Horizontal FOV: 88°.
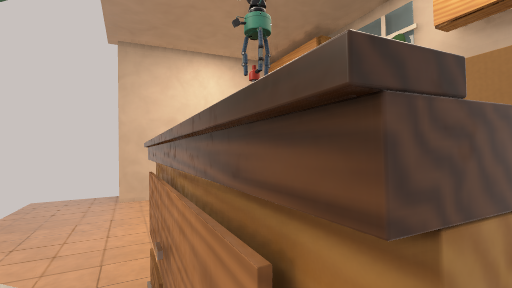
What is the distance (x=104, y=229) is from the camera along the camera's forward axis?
9.436ft

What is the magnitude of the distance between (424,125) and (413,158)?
19mm

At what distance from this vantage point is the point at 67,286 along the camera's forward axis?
1.66 metres

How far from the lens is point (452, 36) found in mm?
2731

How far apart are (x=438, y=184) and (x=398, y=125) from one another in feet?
0.14

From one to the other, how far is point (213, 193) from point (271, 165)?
1.017 ft

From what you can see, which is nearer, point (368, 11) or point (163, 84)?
point (368, 11)

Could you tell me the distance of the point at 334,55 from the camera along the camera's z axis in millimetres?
122

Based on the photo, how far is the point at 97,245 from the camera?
2382mm

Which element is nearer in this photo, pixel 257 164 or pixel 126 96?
pixel 257 164

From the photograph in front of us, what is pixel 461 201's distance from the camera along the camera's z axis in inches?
5.77

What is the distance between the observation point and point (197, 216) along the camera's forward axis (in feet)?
1.42

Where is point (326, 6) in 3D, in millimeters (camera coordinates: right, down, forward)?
(923, -1800, 3498)

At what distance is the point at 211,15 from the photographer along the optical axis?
12.037ft

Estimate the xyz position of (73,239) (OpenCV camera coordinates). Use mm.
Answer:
(-1751, 916, 2563)

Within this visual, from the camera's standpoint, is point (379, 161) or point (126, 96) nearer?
point (379, 161)

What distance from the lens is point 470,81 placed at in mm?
531

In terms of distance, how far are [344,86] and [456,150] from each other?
8.1 cm

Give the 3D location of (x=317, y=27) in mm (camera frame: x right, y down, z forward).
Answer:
(944, -1788, 4099)

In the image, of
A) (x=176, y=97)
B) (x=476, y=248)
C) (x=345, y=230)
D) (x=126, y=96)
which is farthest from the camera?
(x=176, y=97)

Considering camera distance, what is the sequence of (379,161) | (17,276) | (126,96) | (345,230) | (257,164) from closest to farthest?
(379,161), (345,230), (257,164), (17,276), (126,96)

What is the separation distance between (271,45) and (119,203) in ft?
12.19

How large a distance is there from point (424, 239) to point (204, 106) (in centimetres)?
506.0
